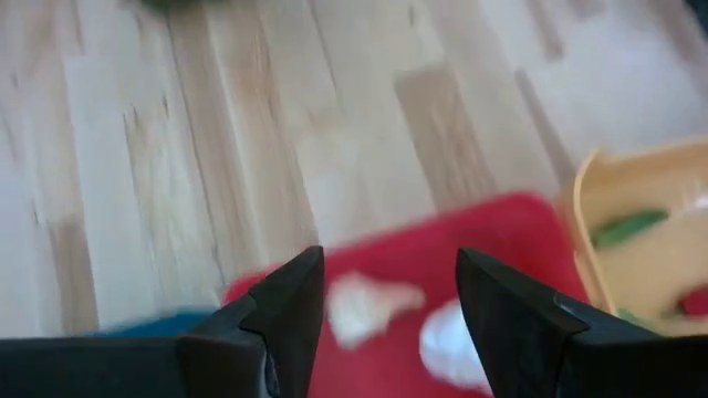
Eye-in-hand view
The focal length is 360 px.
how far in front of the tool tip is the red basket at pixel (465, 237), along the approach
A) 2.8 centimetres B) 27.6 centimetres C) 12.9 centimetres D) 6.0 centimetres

C

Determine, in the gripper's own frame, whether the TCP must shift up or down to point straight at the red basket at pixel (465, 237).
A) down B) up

A

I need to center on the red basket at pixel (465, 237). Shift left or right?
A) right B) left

A

